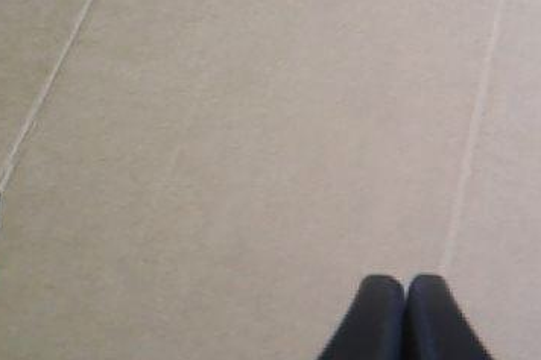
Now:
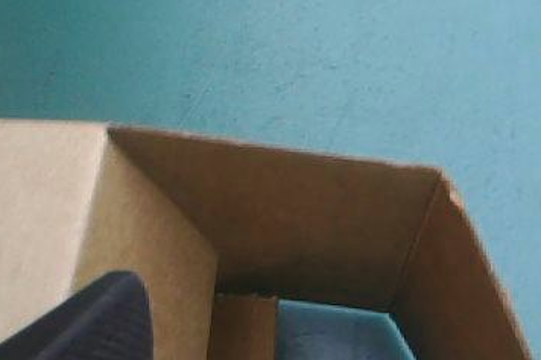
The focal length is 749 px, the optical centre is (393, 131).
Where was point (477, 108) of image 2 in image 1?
out of view
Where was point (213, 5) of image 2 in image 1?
out of view
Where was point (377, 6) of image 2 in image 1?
out of view
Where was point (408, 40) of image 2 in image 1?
out of view
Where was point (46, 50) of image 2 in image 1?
out of view
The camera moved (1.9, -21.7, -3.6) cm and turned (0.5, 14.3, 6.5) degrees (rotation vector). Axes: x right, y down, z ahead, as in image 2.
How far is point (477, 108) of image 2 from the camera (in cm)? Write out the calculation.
Same point in image 1: out of view, so can't triangulate
Depth ≈ 45.6 cm
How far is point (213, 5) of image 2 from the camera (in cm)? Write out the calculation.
Same point in image 1: out of view, so can't triangulate
Depth ≈ 46.6 cm
